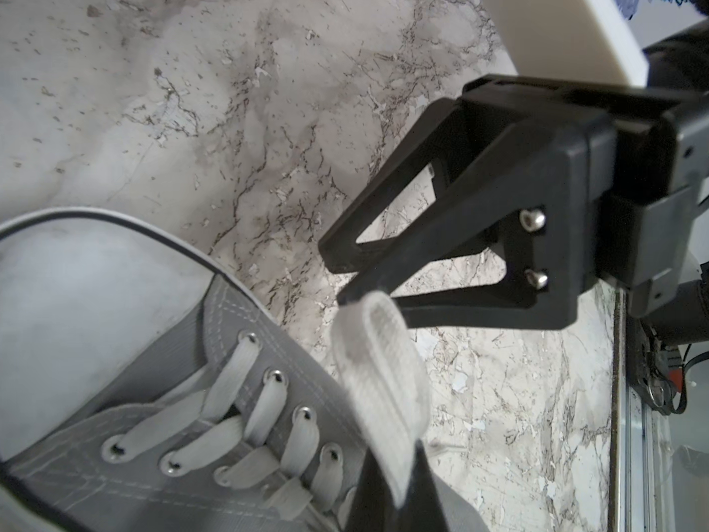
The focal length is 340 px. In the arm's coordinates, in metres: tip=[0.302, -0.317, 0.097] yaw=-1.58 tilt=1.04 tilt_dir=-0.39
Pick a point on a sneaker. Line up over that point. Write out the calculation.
Sneaker: at (145, 425)
Where the gripper would land: (341, 451)
Offset right in the picture ≈ -0.061 m
Offset up in the picture ≈ 0.006 m
Picture right, in the arm's axes = (cos(yaw), sin(yaw)) = (cos(-1.58), sin(-1.58)) = (-0.009, -1.000)
Picture up, in the arm's axes = (-sin(yaw), cos(yaw)) = (1.000, -0.009)
Move = offset right * picture right + offset up * picture up = -0.061 * (-0.009, -1.000) + 0.006 * (1.000, -0.009) = (0.007, 0.061) m
Target = tip + move = (0.302, -0.317) + (0.007, 0.061) = (0.309, -0.256) m
Distance to move = sqrt(0.007^2 + 0.061^2) = 0.061 m
Already lined up (within 0.02 m)? 0.061 >= 0.02, so no
